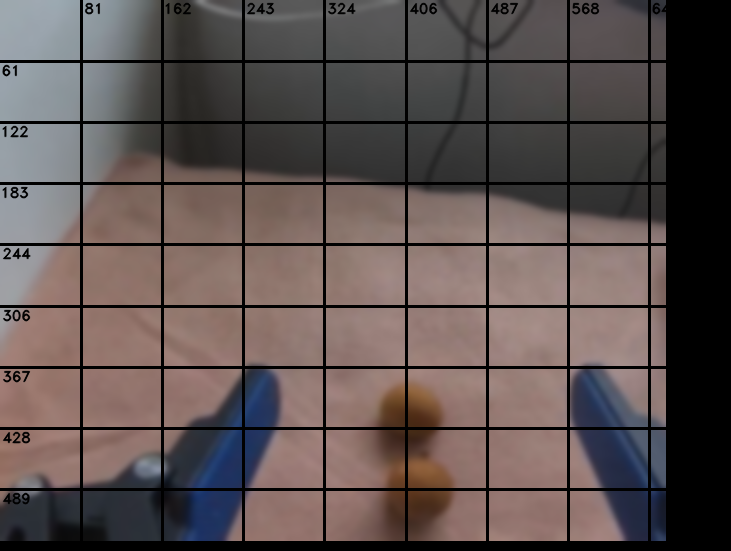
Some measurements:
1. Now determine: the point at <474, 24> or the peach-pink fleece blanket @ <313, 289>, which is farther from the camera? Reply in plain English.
The point at <474, 24> is the farther one.
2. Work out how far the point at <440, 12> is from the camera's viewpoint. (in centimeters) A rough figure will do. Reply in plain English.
Approximately 35 centimetres.
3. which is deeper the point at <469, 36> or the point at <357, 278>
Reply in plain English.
The point at <469, 36>.
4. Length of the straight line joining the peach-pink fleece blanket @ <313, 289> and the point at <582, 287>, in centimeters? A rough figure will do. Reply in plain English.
That's roughly 17 centimetres.
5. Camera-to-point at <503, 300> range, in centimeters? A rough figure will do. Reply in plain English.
I'd estimate 26 centimetres.
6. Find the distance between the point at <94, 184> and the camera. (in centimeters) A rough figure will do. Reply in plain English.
Close to 29 centimetres.
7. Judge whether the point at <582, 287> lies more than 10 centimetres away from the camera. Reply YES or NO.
YES.
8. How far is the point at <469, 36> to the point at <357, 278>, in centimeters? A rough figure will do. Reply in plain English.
That's roughly 25 centimetres.
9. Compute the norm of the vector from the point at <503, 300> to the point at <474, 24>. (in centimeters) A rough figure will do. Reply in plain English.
Best guess: 26 centimetres.
